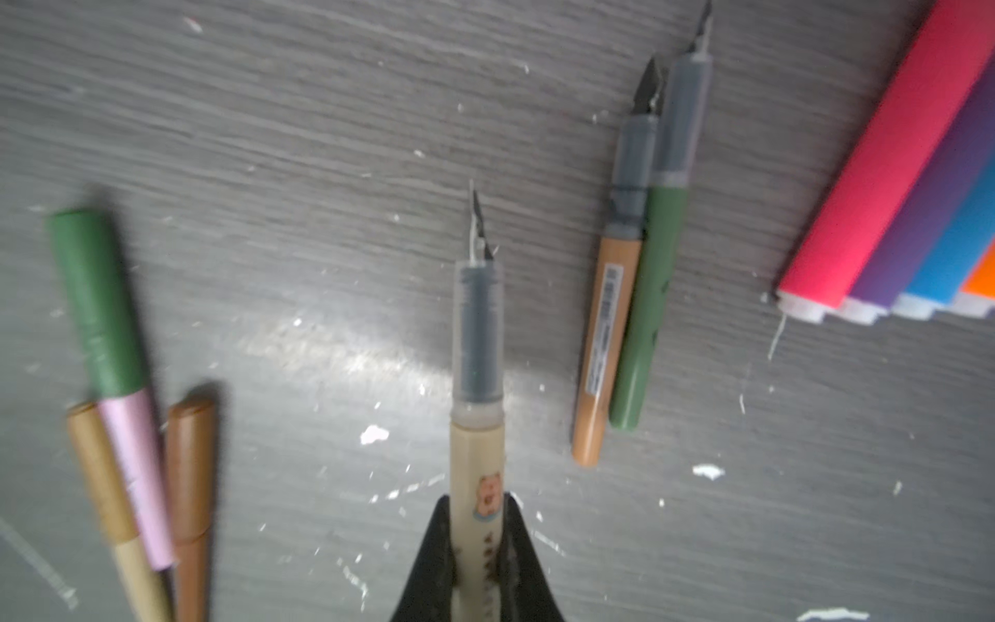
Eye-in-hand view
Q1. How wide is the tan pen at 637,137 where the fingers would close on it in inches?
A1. approx. 0.5 inches

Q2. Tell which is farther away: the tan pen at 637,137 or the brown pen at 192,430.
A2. the brown pen

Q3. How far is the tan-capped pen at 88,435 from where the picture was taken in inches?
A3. approx. 4.9 inches

